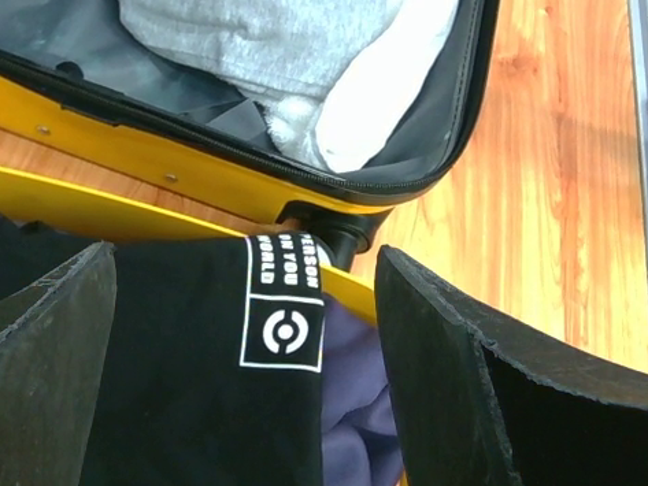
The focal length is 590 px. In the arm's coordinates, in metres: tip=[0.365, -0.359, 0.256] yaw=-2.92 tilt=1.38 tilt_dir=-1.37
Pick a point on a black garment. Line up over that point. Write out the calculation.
Black garment: at (178, 404)
Where the gripper would land: (213, 360)
Error right in the picture: about -0.014 m
Error up in the picture: about -0.017 m
Picture right, in the arm's axes = (cos(yaw), sin(yaw)) = (cos(-2.92), sin(-2.92)) = (-0.976, -0.220)
Picture up, in the arm's axes = (-sin(yaw), cos(yaw)) = (0.220, -0.976)
Move = error right * picture right + error up * picture up = -0.014 * (-0.976, -0.220) + (-0.017) * (0.220, -0.976) = (0.010, 0.020) m
Target = tip + move = (0.365, -0.359) + (0.010, 0.020) = (0.375, -0.339) m
Distance to move = sqrt(0.010^2 + 0.020^2) = 0.022 m
Lined up before moving (within 0.02 m)? 0.022 >= 0.02, so no
